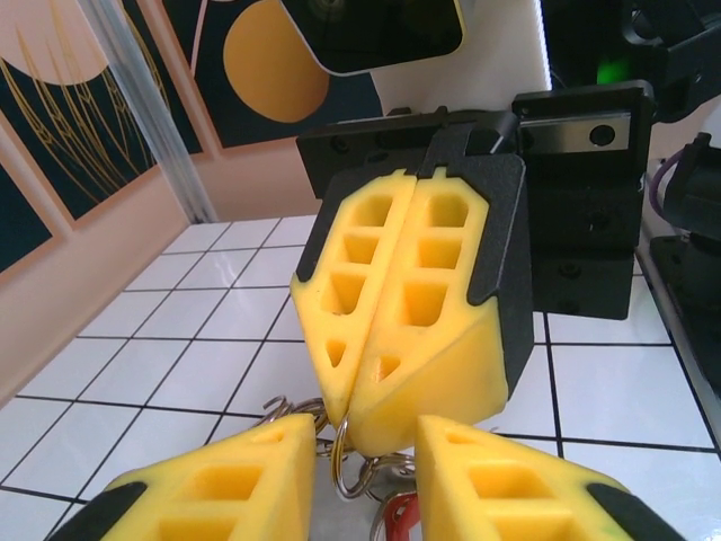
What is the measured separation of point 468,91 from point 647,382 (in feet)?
1.087

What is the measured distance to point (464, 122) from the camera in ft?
0.394

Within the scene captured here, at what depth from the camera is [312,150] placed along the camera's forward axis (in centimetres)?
14.7

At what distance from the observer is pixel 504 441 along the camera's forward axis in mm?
77

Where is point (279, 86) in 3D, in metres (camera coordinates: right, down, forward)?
(-0.127, -0.303, 0.720)

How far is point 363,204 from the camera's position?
0.117m

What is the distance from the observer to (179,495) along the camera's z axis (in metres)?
0.063

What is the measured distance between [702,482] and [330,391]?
0.322 m

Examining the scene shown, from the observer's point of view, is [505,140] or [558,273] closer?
[505,140]

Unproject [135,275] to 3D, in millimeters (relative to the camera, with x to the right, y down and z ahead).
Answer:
(-363, 4, 724)

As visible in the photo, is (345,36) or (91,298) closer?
(345,36)

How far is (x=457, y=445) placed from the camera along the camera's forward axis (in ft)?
0.249

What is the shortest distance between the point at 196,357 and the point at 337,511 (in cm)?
26.2

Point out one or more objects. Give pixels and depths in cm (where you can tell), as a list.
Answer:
- small silvery split ring (336, 468)
- red tag (397, 522): 29.6 cm

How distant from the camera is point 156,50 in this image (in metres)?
0.734

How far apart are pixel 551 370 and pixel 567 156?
1.009 feet

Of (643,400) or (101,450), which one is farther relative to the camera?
(101,450)

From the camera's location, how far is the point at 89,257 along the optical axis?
0.678m
